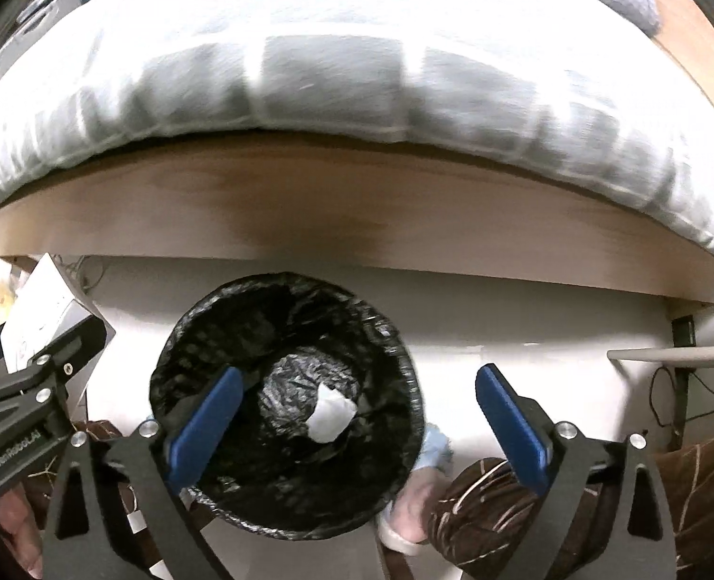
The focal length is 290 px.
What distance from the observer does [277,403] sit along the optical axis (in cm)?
45.6

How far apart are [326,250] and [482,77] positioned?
204 mm

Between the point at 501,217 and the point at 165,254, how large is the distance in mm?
337

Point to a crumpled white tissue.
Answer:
(331,418)

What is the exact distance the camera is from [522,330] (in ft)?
1.775

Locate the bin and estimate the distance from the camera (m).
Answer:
(164, 373), 0.251 m

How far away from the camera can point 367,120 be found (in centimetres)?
8.8

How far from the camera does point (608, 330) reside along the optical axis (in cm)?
54.8

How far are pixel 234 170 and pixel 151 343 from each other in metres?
0.541

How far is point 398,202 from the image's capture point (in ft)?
0.584

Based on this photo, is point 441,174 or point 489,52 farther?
point 441,174

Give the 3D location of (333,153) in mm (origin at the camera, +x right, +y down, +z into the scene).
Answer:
(-12, -69, 136)

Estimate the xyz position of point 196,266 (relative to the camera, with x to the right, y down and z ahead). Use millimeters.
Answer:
(-336, -49, 545)

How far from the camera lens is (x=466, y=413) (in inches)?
19.61

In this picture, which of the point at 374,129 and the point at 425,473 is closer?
the point at 374,129

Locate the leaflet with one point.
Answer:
[46, 302]

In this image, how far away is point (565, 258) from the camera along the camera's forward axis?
23.1 centimetres

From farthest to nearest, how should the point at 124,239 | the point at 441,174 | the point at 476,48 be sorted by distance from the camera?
the point at 124,239
the point at 441,174
the point at 476,48

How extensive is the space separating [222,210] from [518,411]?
214 mm

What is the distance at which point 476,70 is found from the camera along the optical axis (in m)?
0.068
